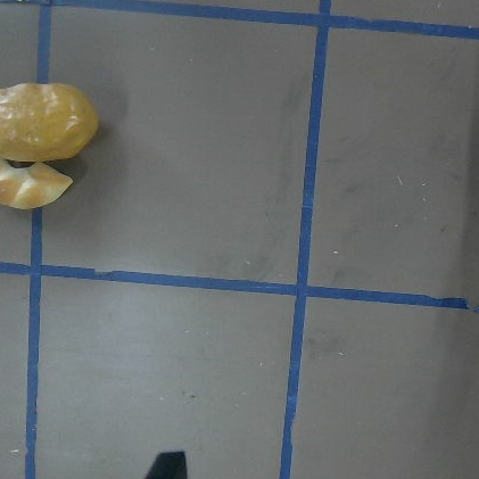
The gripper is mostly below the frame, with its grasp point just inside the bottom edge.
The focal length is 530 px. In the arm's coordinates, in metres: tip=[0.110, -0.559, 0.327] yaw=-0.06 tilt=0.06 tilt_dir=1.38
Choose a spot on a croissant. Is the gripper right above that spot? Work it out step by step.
Croissant: at (35, 123)
Spot straight below the gripper: (319, 315)
Error right in the picture ≈ -0.220 m
Error up in the picture ≈ 0.166 m
Picture right, in the arm's axes = (cos(yaw), sin(yaw)) = (cos(-0.06), sin(-0.06)) = (0.998, -0.060)
Picture up, in the arm's axes = (-sin(yaw), cos(yaw)) = (0.060, 0.998)
Move = error right × picture right + error up × picture up = -0.220 × (0.998, -0.060) + 0.166 × (0.060, 0.998) = (-0.210, 0.179) m
Goal = tip + move = (0.110, -0.559) + (-0.210, 0.179) = (-0.100, -0.380) m
Length of the move = √((-0.210)² + 0.179²) = 0.276 m
Lined up (within 0.02 m)? 0.276 ≥ 0.02, so no
